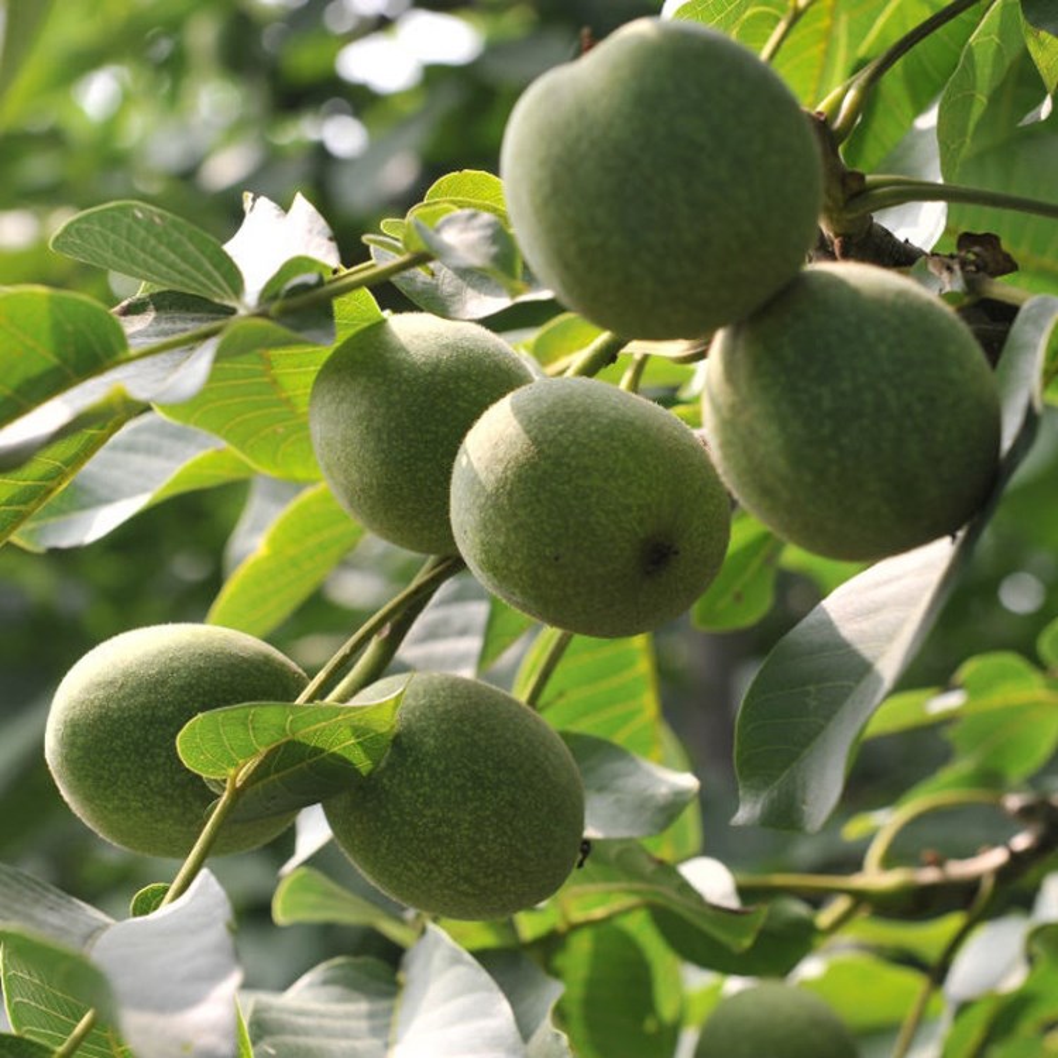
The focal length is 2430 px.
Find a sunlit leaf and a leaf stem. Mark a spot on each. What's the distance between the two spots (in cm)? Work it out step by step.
Sunlit leaf: pixel (635, 889), depth ≈ 50.5 cm
Leaf stem: pixel (281, 306), depth ≈ 39.0 cm
Gap in the image plane ≈ 12.7 cm
Depth gap = 50.5 − 39.0 = 11.5 cm
Total distance = √(gap in the image plane² + depth gap²) = √(12.7² + 11.5²) = 17.1 cm
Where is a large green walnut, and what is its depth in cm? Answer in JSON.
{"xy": [663, 179], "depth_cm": 35.1}
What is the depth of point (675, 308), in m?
0.357
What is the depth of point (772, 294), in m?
0.366
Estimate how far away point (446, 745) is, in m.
0.409
